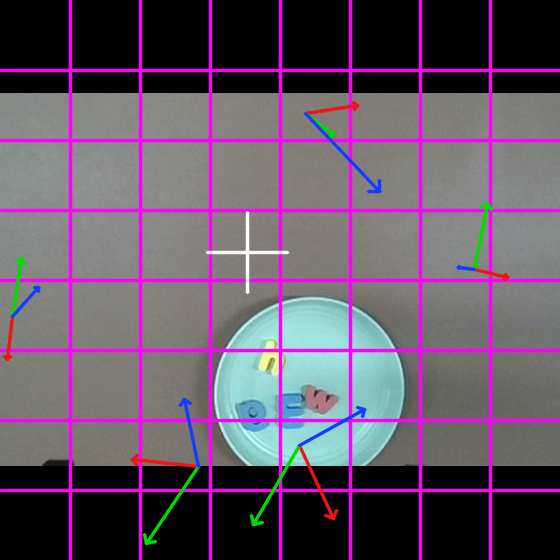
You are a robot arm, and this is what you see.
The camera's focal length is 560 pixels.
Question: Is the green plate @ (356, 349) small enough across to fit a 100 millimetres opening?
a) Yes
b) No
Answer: b

